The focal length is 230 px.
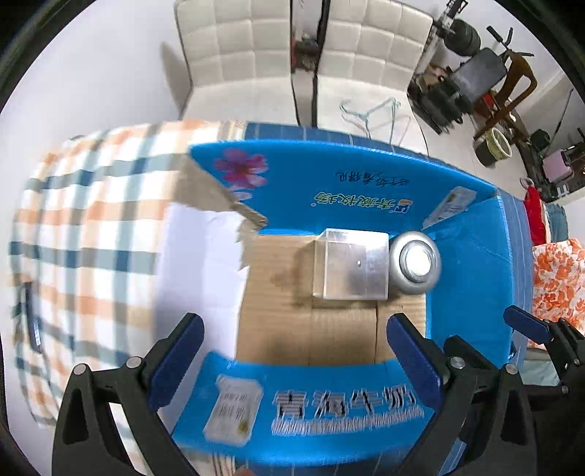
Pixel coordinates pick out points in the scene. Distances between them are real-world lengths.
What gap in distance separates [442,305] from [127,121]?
39.70 inches

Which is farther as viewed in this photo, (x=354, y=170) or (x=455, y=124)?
(x=455, y=124)

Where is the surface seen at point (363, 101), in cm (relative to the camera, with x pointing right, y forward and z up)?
(26.4, 69.5, 56.3)

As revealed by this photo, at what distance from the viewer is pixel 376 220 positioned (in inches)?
9.69

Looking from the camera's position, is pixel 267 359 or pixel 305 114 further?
pixel 305 114

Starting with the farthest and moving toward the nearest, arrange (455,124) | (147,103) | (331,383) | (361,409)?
(455,124)
(147,103)
(331,383)
(361,409)

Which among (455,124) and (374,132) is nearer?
(374,132)

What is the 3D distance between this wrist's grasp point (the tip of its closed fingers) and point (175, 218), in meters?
0.116

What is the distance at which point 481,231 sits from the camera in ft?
0.648

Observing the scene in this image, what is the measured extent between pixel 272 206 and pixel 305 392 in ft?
0.654

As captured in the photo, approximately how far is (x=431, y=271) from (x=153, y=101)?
107.5 centimetres

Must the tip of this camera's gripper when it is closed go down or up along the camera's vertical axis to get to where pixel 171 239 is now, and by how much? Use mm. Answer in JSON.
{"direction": "up", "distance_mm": 42}

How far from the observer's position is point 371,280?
20.5 centimetres

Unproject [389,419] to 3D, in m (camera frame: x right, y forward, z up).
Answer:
(0.093, 0.158, -0.167)

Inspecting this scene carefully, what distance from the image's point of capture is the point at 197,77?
64.5 centimetres

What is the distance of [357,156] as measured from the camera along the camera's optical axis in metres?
0.173

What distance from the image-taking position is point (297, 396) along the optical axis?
0.195 meters

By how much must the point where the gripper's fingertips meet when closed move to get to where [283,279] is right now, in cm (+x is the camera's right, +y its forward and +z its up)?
(-1.2, 12.6, -0.1)

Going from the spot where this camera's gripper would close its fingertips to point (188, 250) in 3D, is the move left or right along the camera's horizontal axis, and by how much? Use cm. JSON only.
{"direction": "left", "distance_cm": 9.3}

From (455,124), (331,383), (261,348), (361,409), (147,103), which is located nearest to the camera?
(361,409)

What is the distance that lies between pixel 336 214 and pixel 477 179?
0.168m

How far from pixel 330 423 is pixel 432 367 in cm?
15.3

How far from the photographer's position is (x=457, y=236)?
22.8cm

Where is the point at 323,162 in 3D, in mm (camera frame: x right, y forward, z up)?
(25, 180, 74)

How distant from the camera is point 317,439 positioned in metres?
0.143

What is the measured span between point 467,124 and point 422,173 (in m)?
2.100

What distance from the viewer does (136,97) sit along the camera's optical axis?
53.8 cm
